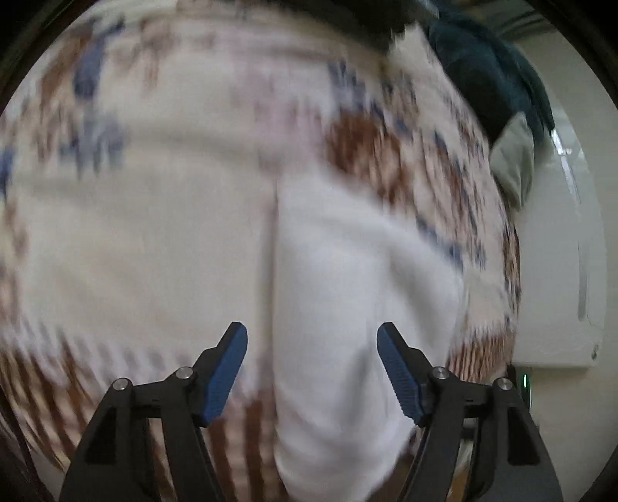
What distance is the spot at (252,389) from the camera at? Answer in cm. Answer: About 15 cm from the camera.
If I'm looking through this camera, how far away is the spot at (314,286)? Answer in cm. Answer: I'd say 17 cm.
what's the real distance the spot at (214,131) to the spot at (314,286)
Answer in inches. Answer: Straight line: 5 in.
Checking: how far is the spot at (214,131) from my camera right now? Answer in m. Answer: Depth: 0.14 m.
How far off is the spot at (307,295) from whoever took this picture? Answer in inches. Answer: About 7 in.
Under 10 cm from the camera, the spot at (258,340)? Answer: no
